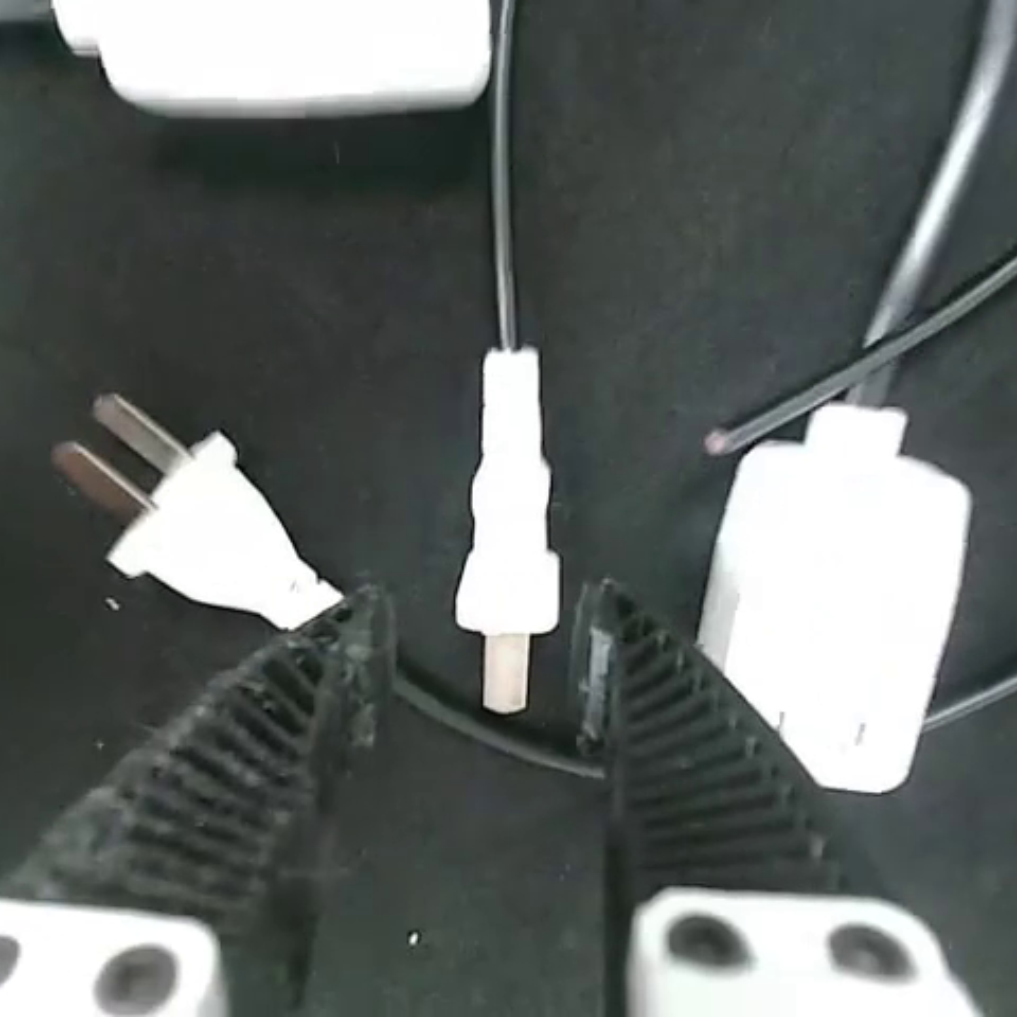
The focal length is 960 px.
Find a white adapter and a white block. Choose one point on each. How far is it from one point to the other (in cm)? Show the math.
White adapter: pixel (835, 607), depth ≈ 13.7 cm
White block: pixel (282, 54), depth ≈ 12.1 cm
Difference in the image plane ≈ 10.4 cm
Depth difference = 13.7 - 12.1 = 1.6 cm
Total distance = √(difference in the image plane² + depth difference²) = √(10.4² + 1.6²) = 10.5 cm
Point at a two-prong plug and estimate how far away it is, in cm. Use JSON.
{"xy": [198, 530], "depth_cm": 13.9}
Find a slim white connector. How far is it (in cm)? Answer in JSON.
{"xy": [509, 522], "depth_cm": 13.9}
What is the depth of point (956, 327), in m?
0.147
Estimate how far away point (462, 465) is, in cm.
15.2
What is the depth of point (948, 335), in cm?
14.7
